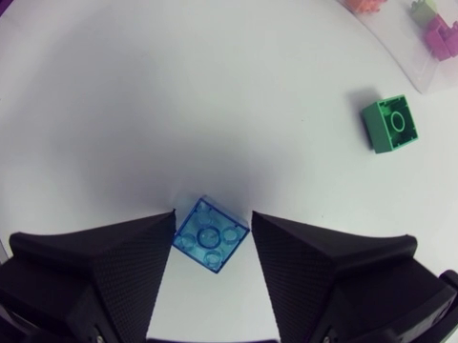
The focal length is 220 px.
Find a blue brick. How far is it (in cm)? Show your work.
Position in the image: (210, 234)
Endpoints: (185, 218), (233, 252)
Size in pixels = sqrt((233 - 185)^2 + (252 - 218)^2) = 59 px
Real size: about 3.2 cm
Distance = focal length * real size / size in pixels = 220 * 3.2 / 59 = 11.9 cm
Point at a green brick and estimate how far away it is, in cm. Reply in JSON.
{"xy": [391, 124], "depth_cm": 10.3}
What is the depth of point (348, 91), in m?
0.126
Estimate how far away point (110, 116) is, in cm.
13.7
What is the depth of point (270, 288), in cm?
9.4
